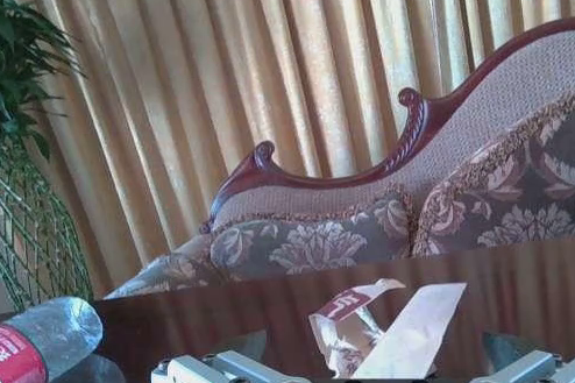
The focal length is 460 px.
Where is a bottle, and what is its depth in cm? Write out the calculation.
Pixel: (44, 341)
Opposite edges: (11, 318), (49, 380)
Size in pixels = sqrt((49 - 11)^2 + (380 - 318)^2) = 73 px
Real size: about 6.1 cm
Depth = focal length * real size / size in pixels = 460 * 6.1 / 73 = 38.4 cm
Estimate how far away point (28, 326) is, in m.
0.374
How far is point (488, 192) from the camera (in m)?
1.332
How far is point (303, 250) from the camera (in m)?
1.481
